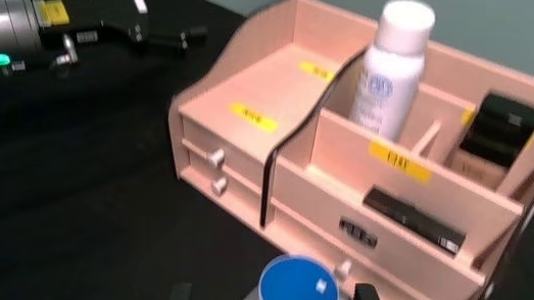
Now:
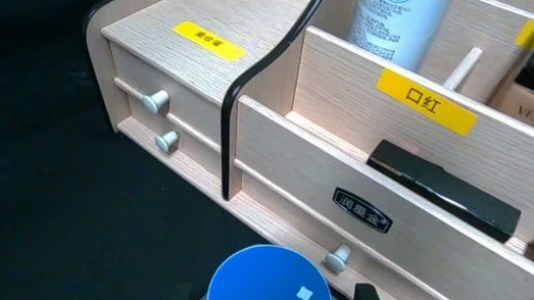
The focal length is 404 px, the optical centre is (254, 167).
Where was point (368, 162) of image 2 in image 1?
[363, 202]
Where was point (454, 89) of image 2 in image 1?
[421, 152]
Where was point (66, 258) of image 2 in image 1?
[151, 268]
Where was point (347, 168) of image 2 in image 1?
[348, 206]
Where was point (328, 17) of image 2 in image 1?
[335, 103]
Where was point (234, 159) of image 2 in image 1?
[270, 200]
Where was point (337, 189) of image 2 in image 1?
[341, 219]
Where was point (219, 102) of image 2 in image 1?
[261, 160]
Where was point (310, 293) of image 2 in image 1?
[324, 286]
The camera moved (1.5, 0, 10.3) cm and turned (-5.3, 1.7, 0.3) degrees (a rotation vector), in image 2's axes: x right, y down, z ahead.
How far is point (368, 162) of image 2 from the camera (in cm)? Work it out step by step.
Match in image 1: (363, 202)
Lens distortion: small
Corrected for the turn = (363, 202) rotated by (5.3, -1.7, -0.3) degrees = (350, 164)
Shift in x = 350 - 368 = -18 px
Pixels from centre = 350 - 254 = 96 px
Depth = (focal length * move right - pixels from centre * move ahead) / shift = (404 * 1.5 - 96 * 10.3) / (-18) = (606 - 988.8) / (-18) = -382.8 / (-18) = 21.3 cm
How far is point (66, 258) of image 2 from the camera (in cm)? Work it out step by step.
Match in image 1: (151, 268)
Lens distortion: small
Corrected for the turn = (151, 268) rotated by (5.3, -1.7, -0.3) degrees = (141, 230)
Shift in x = 141 - 66 = 75 px
Pixels from centre = 141 - 254 = -113 px
Depth = (focal length * move right - pixels from centre * move ahead) / shift = (404 * 1.5 - (-113) * 10.3) / 75 = (606 - (-1163.9)) / 75 = 1769.9 / 75 = 23.6 cm
